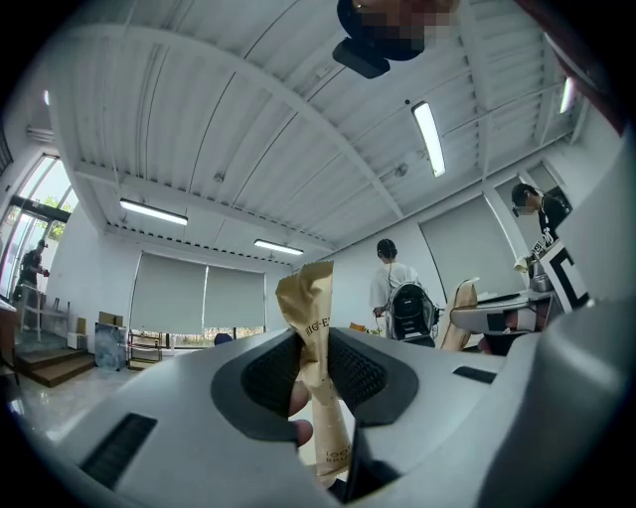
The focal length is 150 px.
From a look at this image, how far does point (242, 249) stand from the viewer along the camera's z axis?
12.105ft

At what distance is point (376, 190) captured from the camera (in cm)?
232.4

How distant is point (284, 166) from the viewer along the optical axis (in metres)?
1.739

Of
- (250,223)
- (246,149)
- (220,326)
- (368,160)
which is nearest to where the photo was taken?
(246,149)

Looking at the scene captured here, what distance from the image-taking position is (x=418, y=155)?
1400 mm

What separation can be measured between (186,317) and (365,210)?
462.2 centimetres

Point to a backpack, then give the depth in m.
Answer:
(407, 304), 0.987 m

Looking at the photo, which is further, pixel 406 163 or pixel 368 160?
pixel 368 160

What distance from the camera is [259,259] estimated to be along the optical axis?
4.422 meters

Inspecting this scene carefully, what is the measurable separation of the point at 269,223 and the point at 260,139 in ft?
5.062

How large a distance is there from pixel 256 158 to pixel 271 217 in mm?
1225

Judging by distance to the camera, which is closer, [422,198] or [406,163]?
[406,163]

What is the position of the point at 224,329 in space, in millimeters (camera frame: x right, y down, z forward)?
(-2309, 1917, 3223)

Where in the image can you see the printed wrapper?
[309, 308]

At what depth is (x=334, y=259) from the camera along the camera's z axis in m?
4.091

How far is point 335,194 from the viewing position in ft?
7.692

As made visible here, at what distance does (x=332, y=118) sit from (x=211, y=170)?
1588 mm

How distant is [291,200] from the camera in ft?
7.712

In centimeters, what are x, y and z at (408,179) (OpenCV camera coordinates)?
(155.3, -125.8, 208.5)
